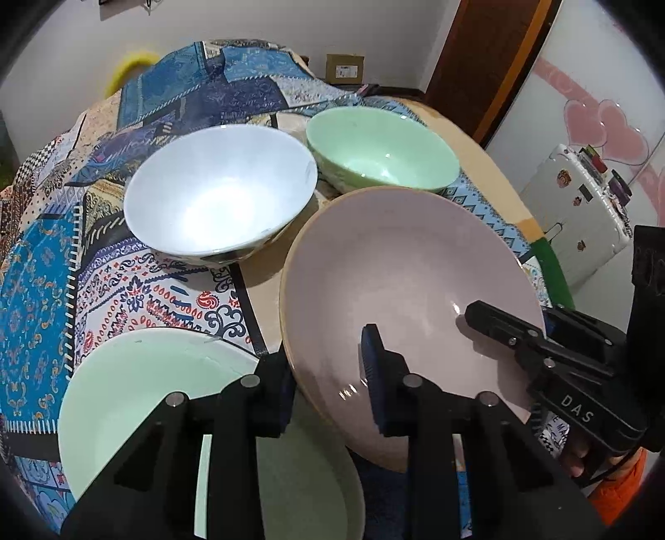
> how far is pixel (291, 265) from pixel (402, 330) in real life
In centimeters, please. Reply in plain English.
The distance from pixel (402, 330) to pixel (291, 265) is 8.5 centimeters.
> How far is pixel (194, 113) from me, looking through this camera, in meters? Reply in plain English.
From the viewpoint of this photo, pixel (194, 113) is 0.302 meters away.
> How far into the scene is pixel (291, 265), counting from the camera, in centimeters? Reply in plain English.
Seen from the camera, pixel (291, 265) lies at a depth of 10.9 centimeters.
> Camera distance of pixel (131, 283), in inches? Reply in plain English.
Pixel (131, 283) is at a depth of 5.6 inches.
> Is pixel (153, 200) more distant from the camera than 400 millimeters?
no
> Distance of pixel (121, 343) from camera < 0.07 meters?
no
